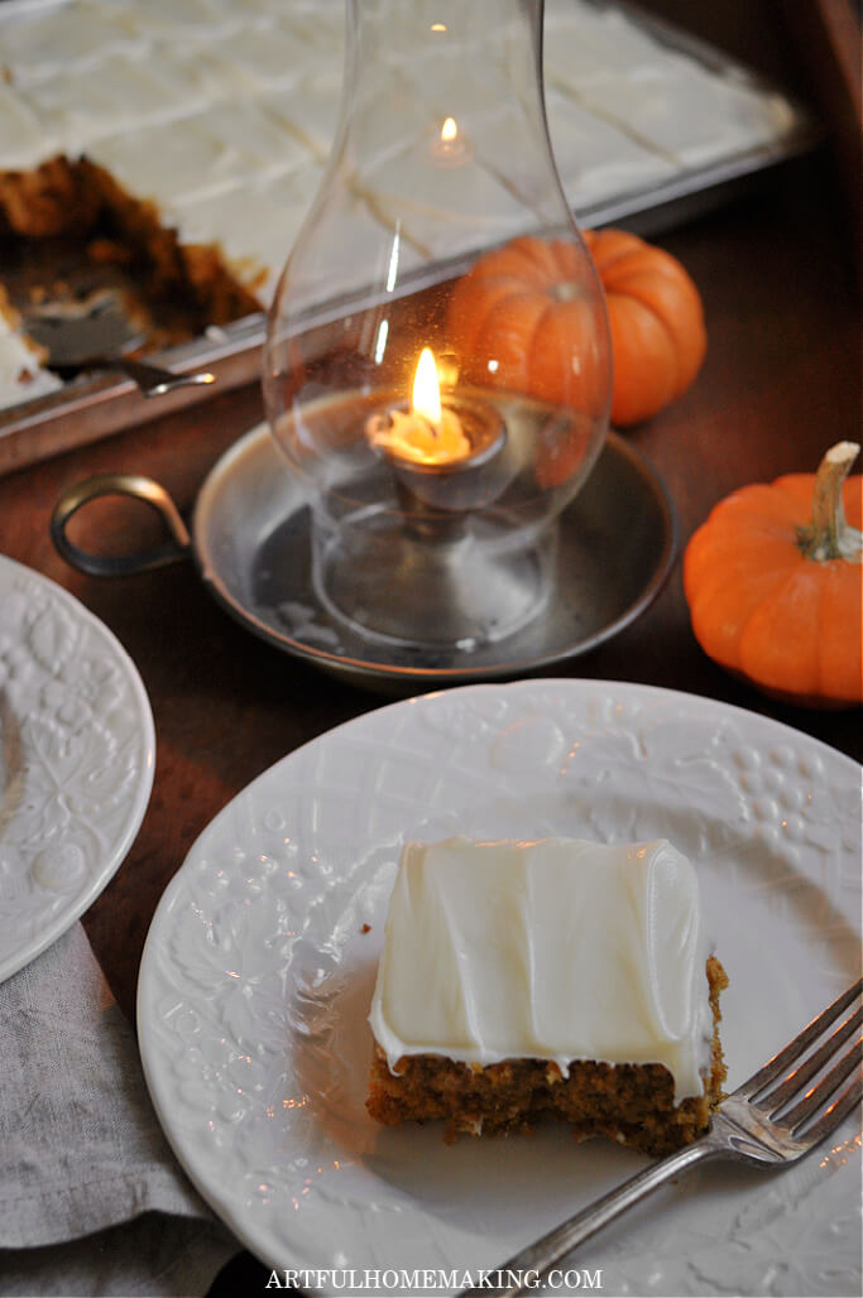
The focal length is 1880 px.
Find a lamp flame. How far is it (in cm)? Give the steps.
Location: (427, 388)
Opposite edges: (423, 346), (434, 427)
Span in the image = √((434 − 423)² + (427 − 346)²) = 82 px
True span ≈ 2.2 cm
Distance = focal length × true span ÷ span in the image = 1880 × 2.2 ÷ 82 = 50.4 cm
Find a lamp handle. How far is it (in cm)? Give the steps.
Location: (120, 561)
Opposite edges: (51, 517), (188, 535)
Span in the image = √((188 − 51)² + (535 − 517)²) = 138 px
True span ≈ 3.8 cm
Distance = focal length × true span ÷ span in the image = 1880 × 3.8 ÷ 138 = 51.8 cm
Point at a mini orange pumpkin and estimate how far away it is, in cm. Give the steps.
Location: (559, 321)
Opposite edges: (450, 308), (705, 336)
Span in the image = √((705 − 450)² + (336 − 308)²) = 257 px
True span ≈ 7.0 cm
Distance = focal length × true span ÷ span in the image = 1880 × 7.0 ÷ 257 = 51.2 cm
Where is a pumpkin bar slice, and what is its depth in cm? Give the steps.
Location: (549, 993)
Opposite edges: (379, 967), (718, 1017)
Span in the image = √((718 − 379)² + (1017 − 967)²) = 343 px
True span ≈ 7.2 cm
Distance = focal length × true span ÷ span in the image = 1880 × 7.2 ÷ 343 = 39.5 cm
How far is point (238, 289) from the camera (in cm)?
66.0
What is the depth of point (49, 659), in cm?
48.9
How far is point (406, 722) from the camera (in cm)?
47.2
